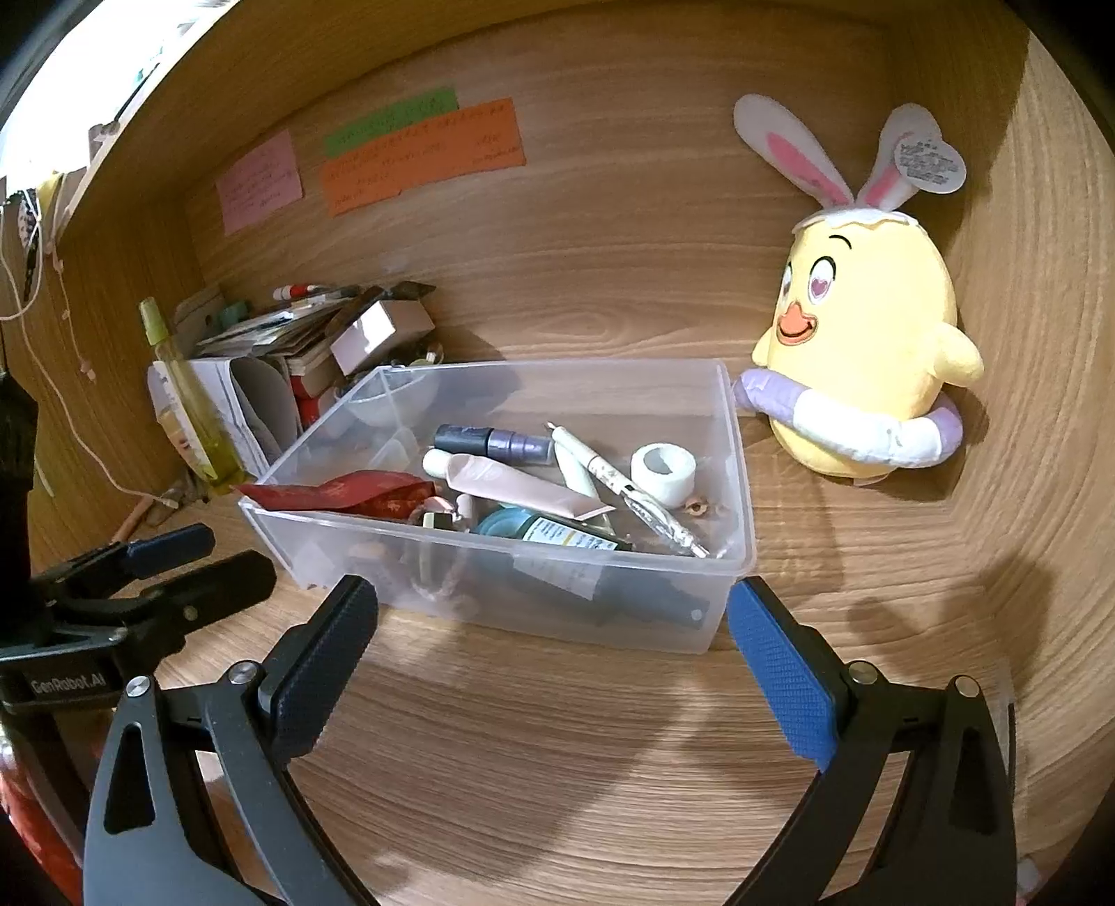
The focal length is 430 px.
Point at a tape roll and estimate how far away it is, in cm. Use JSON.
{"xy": [663, 470], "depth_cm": 26.2}
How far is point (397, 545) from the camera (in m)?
0.18
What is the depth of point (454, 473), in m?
0.28
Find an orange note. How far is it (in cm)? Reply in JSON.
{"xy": [470, 139], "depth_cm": 28.2}
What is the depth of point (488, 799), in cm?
13.8
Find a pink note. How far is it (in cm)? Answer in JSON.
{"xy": [261, 180], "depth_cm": 32.2}
